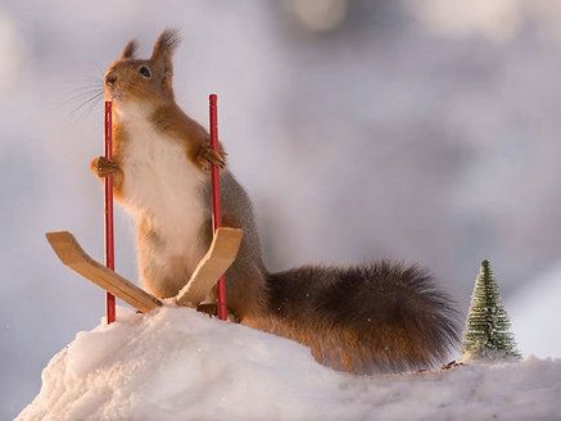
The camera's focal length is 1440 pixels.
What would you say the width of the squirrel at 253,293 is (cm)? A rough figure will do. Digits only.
8
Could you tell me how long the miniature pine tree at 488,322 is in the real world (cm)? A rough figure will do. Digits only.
7
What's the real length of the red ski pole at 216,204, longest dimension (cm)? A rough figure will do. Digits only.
16
